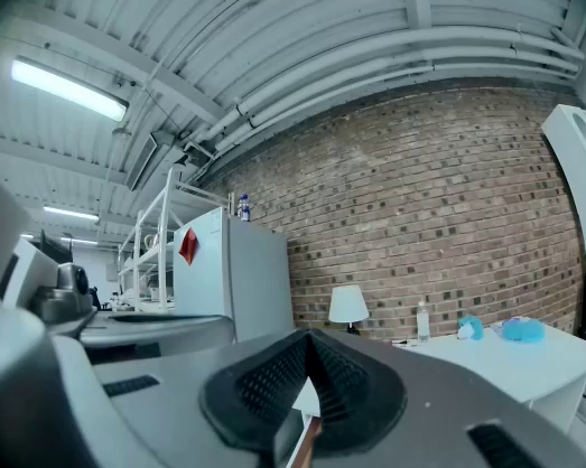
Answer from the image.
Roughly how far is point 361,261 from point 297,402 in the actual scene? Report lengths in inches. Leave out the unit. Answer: 31.1
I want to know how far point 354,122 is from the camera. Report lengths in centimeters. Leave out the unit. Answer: 112.8
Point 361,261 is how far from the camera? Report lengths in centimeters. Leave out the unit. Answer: 95.6
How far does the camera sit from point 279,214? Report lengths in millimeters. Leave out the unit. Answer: 1338
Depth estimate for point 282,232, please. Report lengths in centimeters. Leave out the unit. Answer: 129.4
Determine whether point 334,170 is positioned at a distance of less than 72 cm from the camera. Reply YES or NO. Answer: NO
